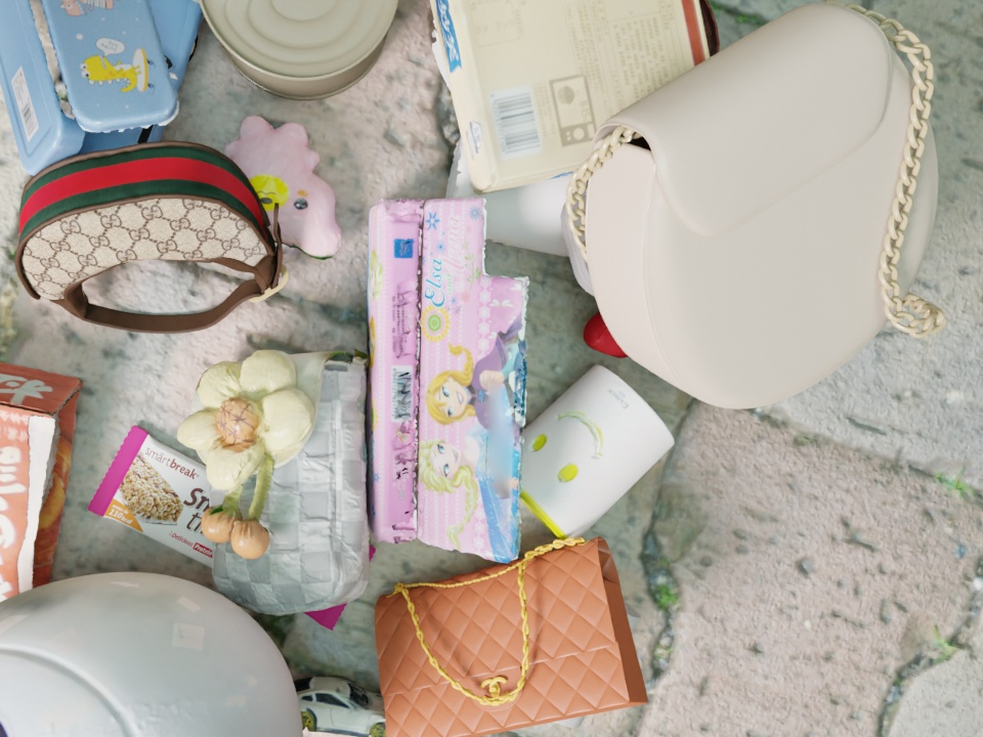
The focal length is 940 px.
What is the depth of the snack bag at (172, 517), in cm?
67.5
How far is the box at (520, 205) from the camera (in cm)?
64.6
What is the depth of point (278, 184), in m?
0.617
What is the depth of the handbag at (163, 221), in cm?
60.8
